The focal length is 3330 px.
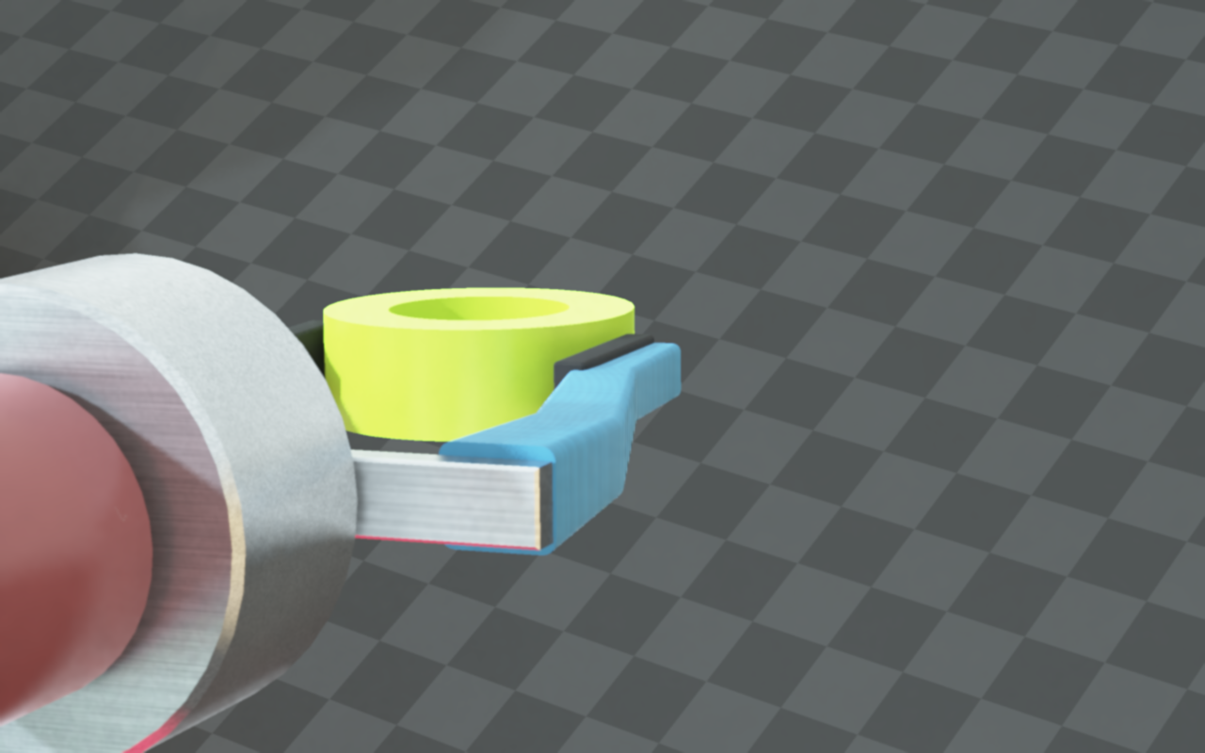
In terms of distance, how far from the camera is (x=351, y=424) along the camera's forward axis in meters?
0.572

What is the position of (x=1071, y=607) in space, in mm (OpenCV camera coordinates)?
(268, 132, 1903)

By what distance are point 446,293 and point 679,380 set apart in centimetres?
5.5

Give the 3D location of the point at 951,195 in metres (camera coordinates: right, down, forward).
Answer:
(0.230, -0.120, 2.199)

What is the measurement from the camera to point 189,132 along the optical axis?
2.434 metres

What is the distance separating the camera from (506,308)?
601 millimetres

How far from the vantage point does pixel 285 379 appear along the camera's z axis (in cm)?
45.1

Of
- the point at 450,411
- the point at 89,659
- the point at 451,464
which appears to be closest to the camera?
the point at 89,659

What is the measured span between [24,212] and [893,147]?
63.4cm

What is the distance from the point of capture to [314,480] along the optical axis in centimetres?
44.9

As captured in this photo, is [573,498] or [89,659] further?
[573,498]

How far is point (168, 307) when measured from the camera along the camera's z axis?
17.44 inches

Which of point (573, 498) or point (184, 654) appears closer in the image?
point (184, 654)

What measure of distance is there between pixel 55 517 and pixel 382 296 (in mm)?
198

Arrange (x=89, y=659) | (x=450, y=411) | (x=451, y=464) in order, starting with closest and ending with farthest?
(x=89, y=659), (x=451, y=464), (x=450, y=411)

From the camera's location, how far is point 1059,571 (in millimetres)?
1926

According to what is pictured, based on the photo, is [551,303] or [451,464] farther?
[551,303]

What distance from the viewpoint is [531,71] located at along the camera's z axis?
7.879 ft

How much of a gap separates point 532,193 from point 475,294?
5.556ft

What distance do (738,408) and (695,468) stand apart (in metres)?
0.057

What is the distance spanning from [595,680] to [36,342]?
151.7cm

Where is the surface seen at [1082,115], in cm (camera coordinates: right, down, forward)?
(32.2, -17.5, 223.2)

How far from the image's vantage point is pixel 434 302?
0.599 metres
